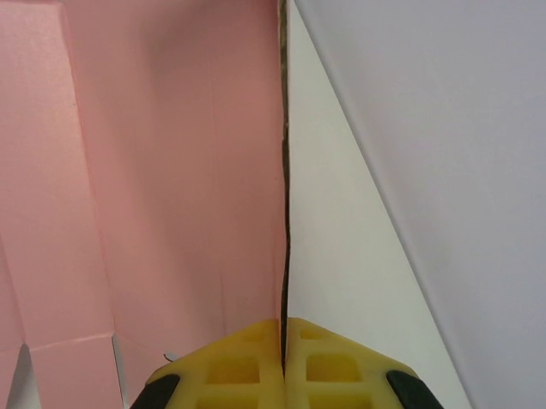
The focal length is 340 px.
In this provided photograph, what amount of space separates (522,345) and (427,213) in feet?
0.612

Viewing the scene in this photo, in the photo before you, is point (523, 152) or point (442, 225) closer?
point (523, 152)

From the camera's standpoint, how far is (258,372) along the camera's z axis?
0.069 metres

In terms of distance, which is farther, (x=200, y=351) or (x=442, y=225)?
(x=442, y=225)

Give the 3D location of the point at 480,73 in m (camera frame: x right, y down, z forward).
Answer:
(0.222, -0.141, 0.354)

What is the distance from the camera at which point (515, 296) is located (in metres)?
0.381

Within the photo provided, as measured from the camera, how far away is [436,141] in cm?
40.4

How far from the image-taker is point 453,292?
1.414 feet

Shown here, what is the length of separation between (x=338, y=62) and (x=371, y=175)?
6.65 inches

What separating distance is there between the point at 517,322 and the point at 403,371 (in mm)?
429

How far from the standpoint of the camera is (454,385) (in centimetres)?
42.4

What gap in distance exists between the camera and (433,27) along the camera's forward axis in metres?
0.379

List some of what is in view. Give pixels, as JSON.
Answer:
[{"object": "paper box", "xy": [172, 171]}]

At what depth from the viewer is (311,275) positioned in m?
0.320

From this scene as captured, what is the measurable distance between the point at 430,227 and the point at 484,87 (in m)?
0.177

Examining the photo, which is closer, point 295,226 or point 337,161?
point 295,226

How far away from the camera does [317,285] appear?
1.054 ft

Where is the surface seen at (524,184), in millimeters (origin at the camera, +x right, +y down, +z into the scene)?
(268, -21, 351)
